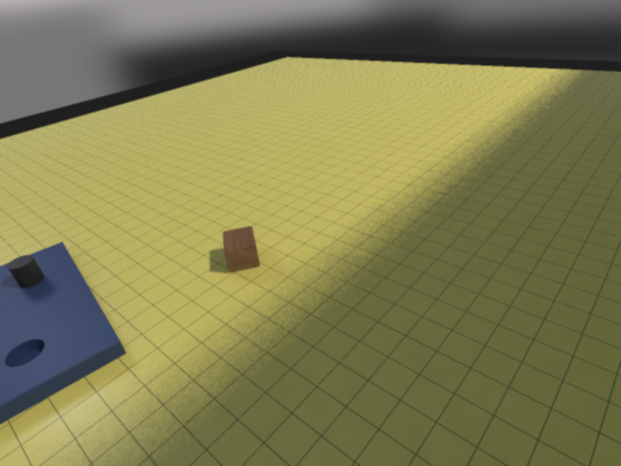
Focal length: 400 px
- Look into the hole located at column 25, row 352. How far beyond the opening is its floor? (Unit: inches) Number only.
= 0.3
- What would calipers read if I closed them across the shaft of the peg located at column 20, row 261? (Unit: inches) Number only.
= 0.6
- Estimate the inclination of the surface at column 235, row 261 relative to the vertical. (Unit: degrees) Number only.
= 0
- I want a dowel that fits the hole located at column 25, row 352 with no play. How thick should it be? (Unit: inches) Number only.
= 0.7
